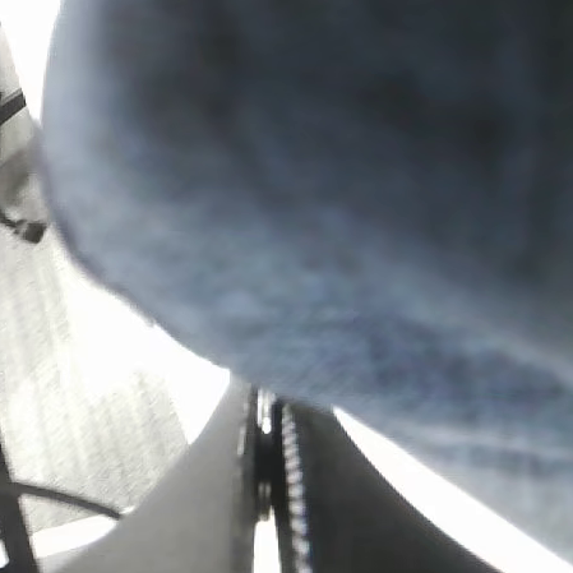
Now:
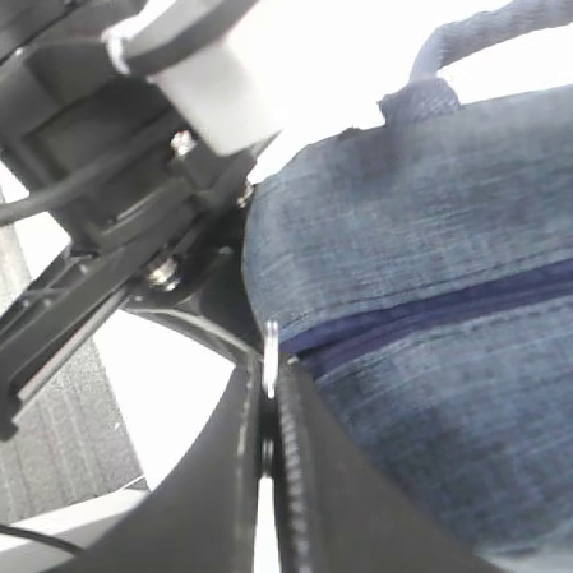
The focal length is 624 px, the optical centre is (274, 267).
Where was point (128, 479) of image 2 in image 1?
hidden
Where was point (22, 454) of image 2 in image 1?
[162, 438]
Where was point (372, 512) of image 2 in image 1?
on the gripper
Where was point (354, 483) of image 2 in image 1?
on the gripper
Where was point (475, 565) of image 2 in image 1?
on the gripper
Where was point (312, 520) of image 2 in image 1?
on the gripper
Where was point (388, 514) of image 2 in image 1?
on the gripper
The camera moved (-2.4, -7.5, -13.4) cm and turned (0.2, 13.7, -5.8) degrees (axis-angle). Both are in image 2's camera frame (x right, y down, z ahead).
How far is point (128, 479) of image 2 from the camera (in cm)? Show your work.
Same point in image 1: hidden, so can't triangulate
Depth ~ 112.5 cm
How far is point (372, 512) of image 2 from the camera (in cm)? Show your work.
Same point in image 1: it moves with the camera, so can't triangulate
Depth ~ 7.1 cm
